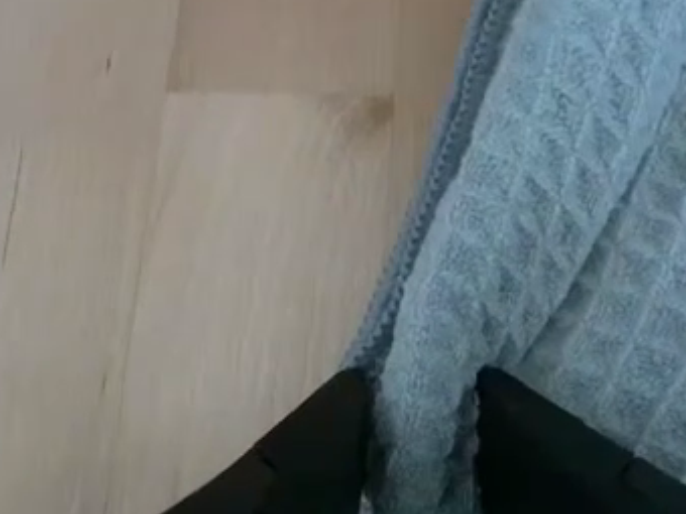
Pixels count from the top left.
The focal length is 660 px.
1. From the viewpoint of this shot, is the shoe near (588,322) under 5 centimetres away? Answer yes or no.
Not found.
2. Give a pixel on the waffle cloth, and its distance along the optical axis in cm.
(680,267), 10 centimetres
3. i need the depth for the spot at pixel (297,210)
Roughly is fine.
12 centimetres.
